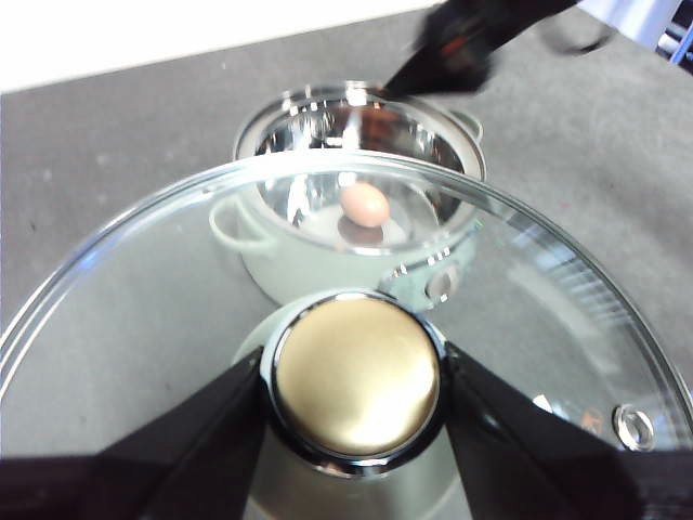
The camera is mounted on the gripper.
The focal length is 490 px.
Measured from the camera, the closer of point 601,142 and point 336,440 is point 336,440.
Point 409,286 has a depth from the camera of 43 cm.
In camera coordinates, point 570,228 has a depth of 62 cm.
Taking depth into account, point 29,252 and point 570,228 are 62 cm apart.
